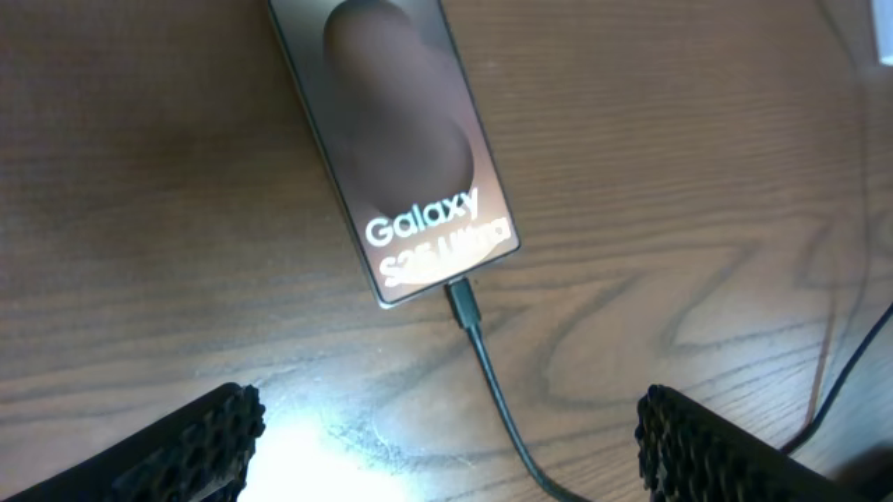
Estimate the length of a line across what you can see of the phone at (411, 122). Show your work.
Actual size ≈ 7.6 cm
Endpoints: (322, 156), (471, 101)
Size in pixels = √((471 - 322)² + (156 - 101)²) = 159 px
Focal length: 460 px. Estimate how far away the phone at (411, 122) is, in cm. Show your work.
Distance from the camera = focal length · actual size / size in pixels = 460 · 7.6 / 159 = 22.0 cm
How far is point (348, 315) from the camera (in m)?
0.206
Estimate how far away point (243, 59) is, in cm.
19.0
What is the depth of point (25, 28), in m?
0.163
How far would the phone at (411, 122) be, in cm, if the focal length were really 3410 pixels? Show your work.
Distance from the camera = focal length · actual size / size in pixels = 3410 · 7.6 / 159 = 163.0 cm
